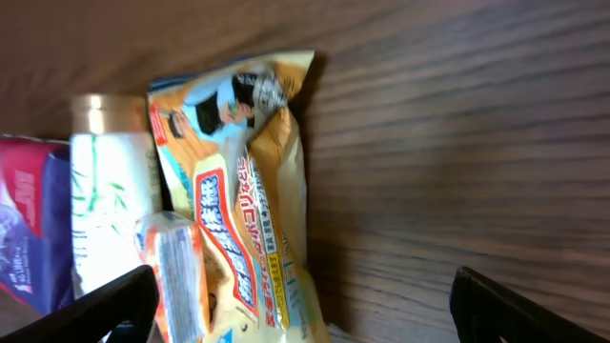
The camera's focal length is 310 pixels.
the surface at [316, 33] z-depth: 17.5 centimetres
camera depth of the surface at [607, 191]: 13.3 centimetres
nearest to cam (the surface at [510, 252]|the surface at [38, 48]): The surface at [510, 252]
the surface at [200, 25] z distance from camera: 20.7 centimetres
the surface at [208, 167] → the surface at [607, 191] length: 18.9 centimetres
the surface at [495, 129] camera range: 14.7 centimetres
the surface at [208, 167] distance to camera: 17.2 centimetres
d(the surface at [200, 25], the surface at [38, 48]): 19.2 centimetres
